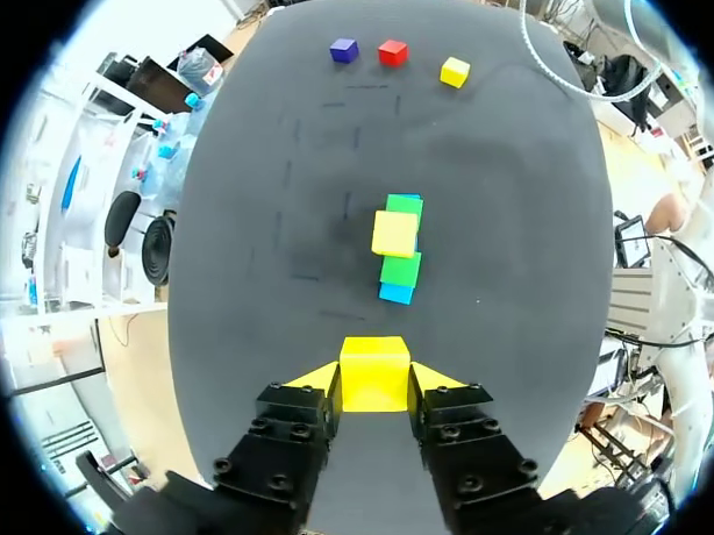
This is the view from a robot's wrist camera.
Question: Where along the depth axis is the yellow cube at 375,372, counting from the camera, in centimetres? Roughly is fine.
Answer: 11

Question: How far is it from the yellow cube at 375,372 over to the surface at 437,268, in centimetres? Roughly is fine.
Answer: 17

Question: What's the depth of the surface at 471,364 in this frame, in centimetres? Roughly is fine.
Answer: 24

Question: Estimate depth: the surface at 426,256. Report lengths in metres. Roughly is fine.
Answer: 0.25

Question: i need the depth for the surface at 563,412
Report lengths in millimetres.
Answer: 207

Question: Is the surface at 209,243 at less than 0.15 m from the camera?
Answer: No.

